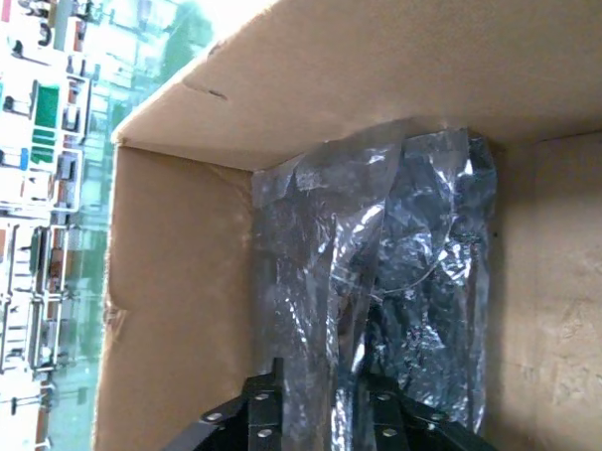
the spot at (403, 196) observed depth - 20.4 cm
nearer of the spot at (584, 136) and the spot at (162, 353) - the spot at (584, 136)
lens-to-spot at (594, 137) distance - 17.5 cm
